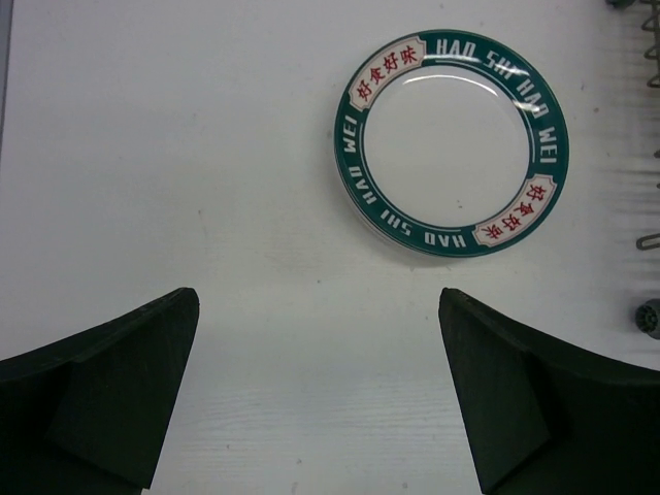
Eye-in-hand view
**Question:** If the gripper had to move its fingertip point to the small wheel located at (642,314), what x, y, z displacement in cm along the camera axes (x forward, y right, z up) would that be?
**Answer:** (20.5, 28.2, -3.8)

